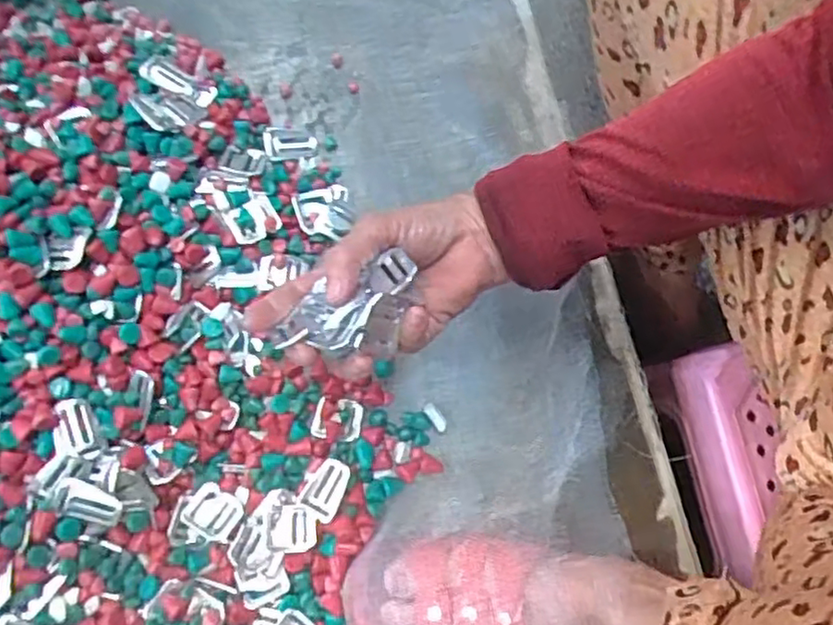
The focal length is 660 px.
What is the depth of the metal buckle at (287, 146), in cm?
52.8
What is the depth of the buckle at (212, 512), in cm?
44.5
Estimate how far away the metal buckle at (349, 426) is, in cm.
47.5
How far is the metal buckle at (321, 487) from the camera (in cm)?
46.0
